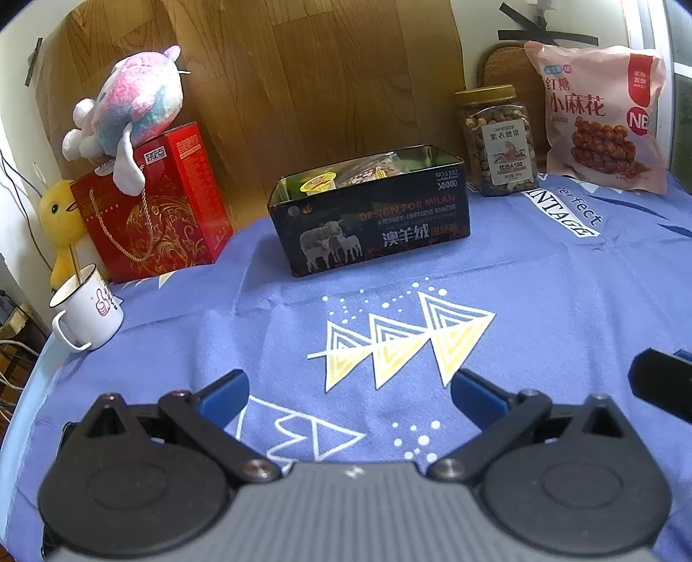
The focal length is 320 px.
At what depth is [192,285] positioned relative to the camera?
36.9 centimetres

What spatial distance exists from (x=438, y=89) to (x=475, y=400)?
45.9cm

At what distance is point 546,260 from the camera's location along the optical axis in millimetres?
262

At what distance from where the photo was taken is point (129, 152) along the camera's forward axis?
0.280 meters

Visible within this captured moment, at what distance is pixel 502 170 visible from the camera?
15.00 inches

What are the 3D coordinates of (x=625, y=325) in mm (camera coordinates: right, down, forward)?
(215, 23, 187)

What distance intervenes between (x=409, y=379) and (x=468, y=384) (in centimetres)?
9.0

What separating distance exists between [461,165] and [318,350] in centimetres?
22.0

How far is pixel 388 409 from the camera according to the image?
197mm

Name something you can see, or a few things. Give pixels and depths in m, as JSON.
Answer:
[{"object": "pink snack bag", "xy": [601, 113], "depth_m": 0.294}, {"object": "black open-topped rectangular tin", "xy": [372, 225], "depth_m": 0.313}, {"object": "wooden wall panel", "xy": [325, 74], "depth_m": 0.377}, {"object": "white enamel mug", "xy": [87, 311], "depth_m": 0.292}, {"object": "pink-and-blue plush toy", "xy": [130, 104], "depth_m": 0.258}]

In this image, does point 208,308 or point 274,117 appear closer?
point 208,308

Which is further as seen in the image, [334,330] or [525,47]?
[525,47]

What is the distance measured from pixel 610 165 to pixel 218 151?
0.599 metres

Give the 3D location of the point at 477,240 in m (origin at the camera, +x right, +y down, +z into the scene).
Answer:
(0.130, -0.059, 0.320)

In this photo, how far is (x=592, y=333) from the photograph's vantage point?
0.192m

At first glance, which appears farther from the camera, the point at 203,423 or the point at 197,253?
the point at 197,253

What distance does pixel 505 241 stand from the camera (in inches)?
11.95

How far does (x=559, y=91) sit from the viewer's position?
1.086 feet
